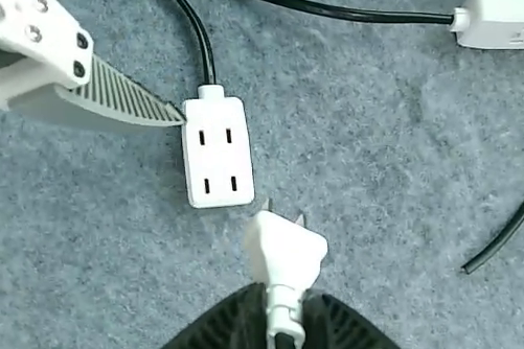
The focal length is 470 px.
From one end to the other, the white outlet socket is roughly 2.3 inches.
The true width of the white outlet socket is 1.2 inches.
